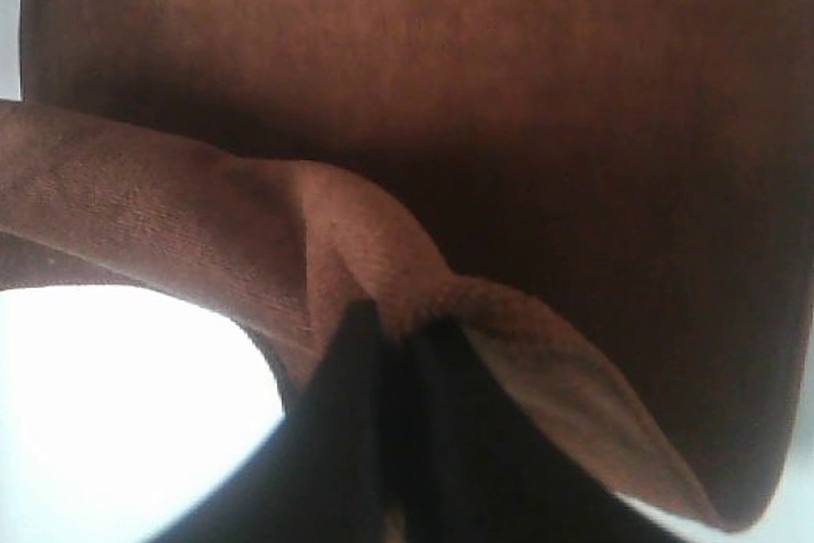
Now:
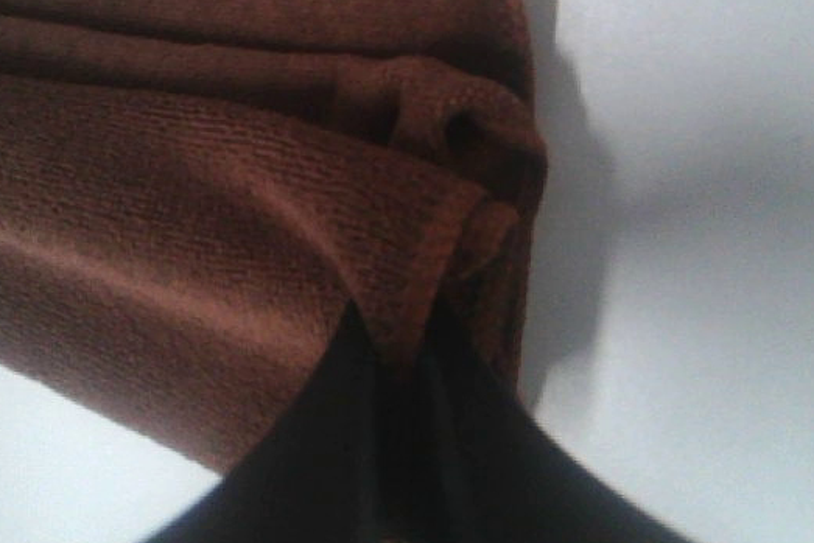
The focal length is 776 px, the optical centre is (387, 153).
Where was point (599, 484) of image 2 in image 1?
on the gripper
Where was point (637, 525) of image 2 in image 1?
on the gripper
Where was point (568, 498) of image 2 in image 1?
on the gripper
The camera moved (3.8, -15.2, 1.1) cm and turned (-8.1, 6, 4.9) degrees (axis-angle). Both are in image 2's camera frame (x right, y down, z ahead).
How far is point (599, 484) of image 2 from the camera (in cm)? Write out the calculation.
In image 1: it moves with the camera, so can't triangulate
Depth ≈ 7.2 cm
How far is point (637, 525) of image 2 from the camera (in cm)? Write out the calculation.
In image 1: it moves with the camera, so can't triangulate
Depth ≈ 6.4 cm
